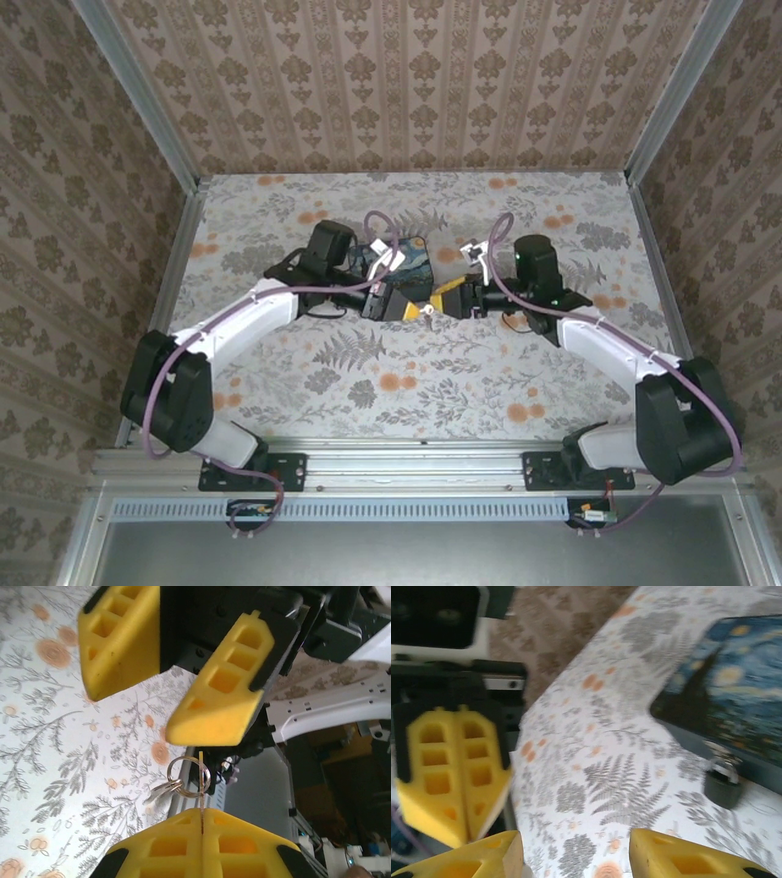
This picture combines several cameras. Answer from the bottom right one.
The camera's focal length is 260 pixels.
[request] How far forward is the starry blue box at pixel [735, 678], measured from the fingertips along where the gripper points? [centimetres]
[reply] 15.1 cm.
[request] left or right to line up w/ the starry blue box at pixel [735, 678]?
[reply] Right.
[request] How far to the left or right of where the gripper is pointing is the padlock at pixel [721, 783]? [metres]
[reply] Right 0.132 m.
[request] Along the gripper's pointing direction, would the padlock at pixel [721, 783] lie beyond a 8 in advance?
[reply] Nope.
